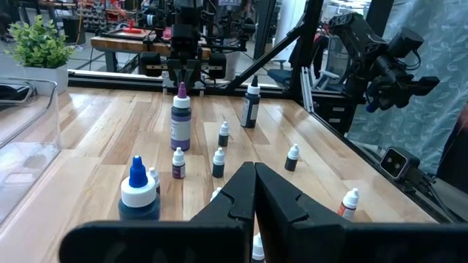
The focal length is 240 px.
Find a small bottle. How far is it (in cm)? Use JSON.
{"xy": [252, 95], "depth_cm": 51.8}
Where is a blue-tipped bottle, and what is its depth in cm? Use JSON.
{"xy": [139, 203], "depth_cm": 19.1}
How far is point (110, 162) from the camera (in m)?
0.373
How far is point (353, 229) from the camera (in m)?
0.036
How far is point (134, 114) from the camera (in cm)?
54.4
